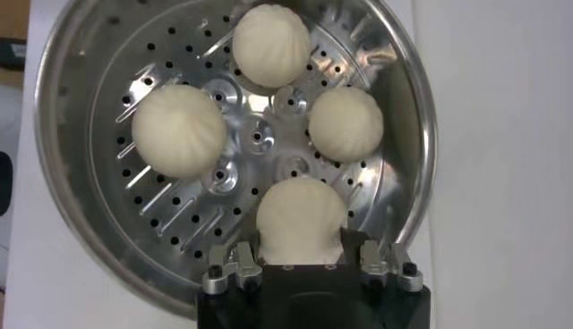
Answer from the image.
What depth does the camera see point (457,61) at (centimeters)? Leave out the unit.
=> 55.7
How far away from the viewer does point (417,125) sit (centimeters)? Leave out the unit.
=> 26.4
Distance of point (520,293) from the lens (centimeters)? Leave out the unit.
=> 53.8
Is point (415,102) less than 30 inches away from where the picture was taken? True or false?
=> true
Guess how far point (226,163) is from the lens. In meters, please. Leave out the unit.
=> 0.273
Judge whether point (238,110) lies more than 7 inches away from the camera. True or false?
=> true
